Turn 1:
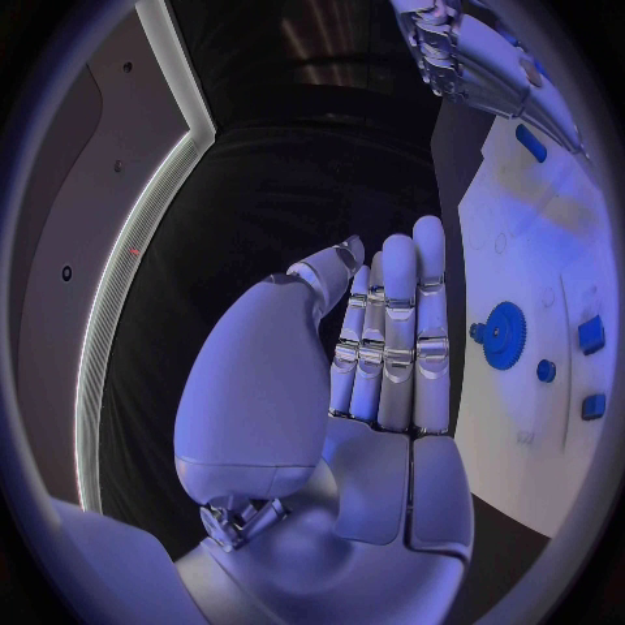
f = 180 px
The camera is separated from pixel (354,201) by 806mm.
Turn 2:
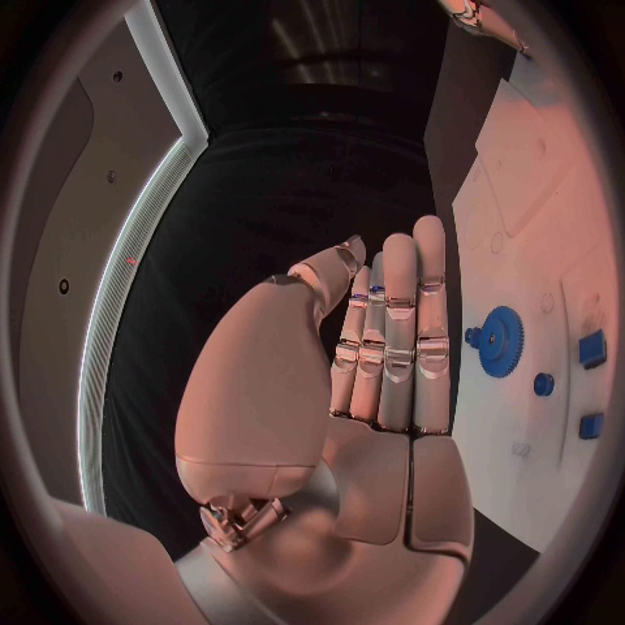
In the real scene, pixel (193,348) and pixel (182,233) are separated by 584mm, point to point.
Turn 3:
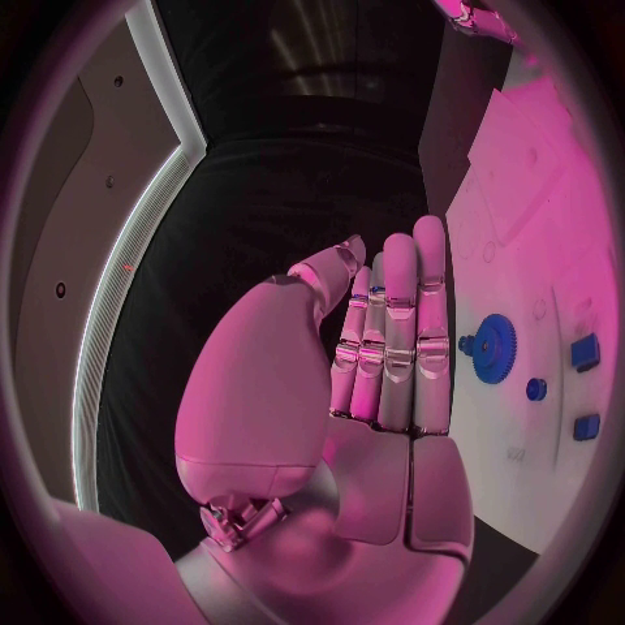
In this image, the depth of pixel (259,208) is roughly 860mm.
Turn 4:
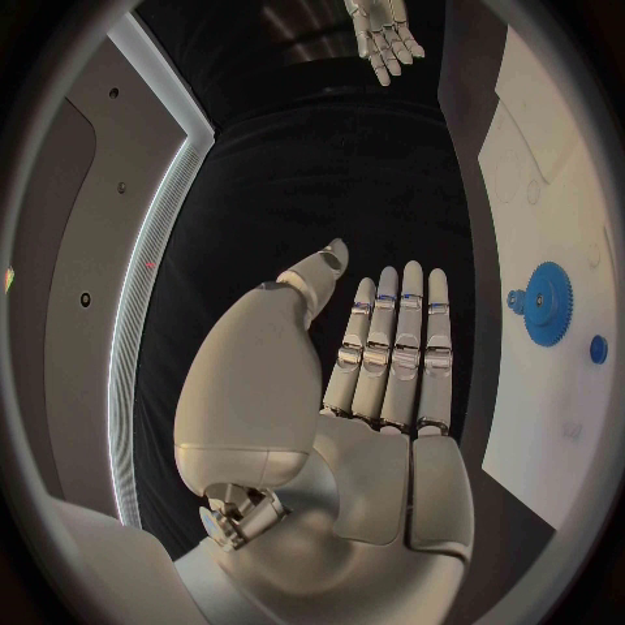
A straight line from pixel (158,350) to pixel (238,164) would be 1030mm long.
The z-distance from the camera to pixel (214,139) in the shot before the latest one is 1126mm.
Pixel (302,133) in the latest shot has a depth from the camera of 851mm.
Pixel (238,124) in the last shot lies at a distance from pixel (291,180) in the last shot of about 918mm.
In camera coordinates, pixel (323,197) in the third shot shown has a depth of 859mm.
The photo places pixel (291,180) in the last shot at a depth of 787mm.
